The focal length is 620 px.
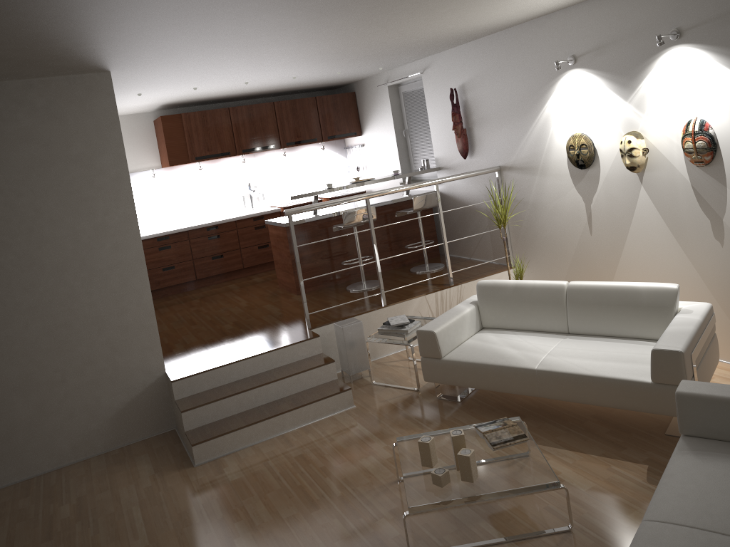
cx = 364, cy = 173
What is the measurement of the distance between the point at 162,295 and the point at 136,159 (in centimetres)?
184

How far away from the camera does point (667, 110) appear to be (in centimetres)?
453

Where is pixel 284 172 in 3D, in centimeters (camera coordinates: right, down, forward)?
(-118, -1, 909)

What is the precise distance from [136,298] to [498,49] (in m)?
3.94

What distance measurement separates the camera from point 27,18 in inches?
115

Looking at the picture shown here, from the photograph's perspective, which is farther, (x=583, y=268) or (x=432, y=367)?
(x=583, y=268)

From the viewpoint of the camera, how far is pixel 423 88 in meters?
7.62

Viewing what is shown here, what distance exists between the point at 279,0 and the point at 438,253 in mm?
4751

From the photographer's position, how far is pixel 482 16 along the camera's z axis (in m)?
4.94

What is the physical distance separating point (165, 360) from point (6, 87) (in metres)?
2.44

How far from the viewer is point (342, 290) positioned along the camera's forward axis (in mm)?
6553

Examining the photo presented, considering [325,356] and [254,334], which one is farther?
[254,334]

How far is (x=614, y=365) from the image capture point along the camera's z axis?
378 cm

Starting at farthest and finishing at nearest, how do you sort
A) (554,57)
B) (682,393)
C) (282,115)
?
(282,115) > (554,57) > (682,393)

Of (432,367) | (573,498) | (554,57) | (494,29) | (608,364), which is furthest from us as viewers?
(494,29)

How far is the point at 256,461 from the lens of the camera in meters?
4.14

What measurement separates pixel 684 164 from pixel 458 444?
267cm

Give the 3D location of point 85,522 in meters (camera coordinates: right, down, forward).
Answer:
(-1.67, 2.08, 3.73)

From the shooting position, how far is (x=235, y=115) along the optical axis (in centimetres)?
814

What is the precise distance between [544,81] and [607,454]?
3167mm

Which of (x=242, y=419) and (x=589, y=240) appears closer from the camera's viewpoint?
(x=242, y=419)

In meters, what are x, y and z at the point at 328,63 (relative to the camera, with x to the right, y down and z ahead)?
(-0.36, -1.11, 6.28)

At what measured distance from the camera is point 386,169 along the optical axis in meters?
8.49
